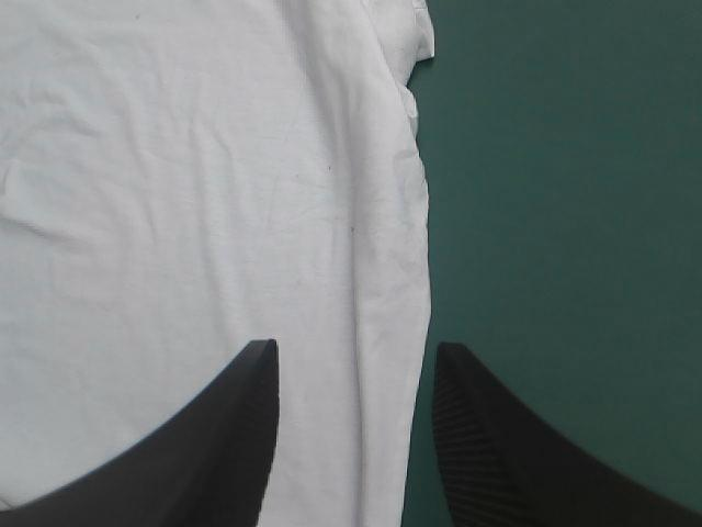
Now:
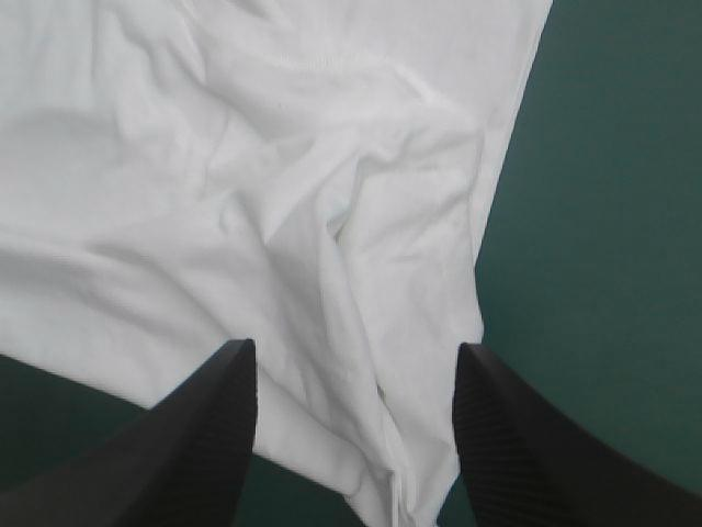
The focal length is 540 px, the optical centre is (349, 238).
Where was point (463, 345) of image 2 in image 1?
on the gripper
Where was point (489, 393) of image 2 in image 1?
on the gripper
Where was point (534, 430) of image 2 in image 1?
on the gripper
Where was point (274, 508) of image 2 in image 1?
out of view
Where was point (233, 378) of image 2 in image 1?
on the gripper
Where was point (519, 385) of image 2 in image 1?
on the gripper
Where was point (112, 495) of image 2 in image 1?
on the gripper
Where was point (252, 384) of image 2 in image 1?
on the gripper
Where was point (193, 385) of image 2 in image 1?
on the gripper
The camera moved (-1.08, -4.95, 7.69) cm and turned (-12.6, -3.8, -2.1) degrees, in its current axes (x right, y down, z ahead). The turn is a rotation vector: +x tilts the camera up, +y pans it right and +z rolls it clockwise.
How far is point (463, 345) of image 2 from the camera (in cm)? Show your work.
Match in image 1: it moves with the camera, so can't triangulate
Depth ≈ 11.8 cm
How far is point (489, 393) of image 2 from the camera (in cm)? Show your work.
Match in image 1: it moves with the camera, so can't triangulate
Depth ≈ 9.6 cm
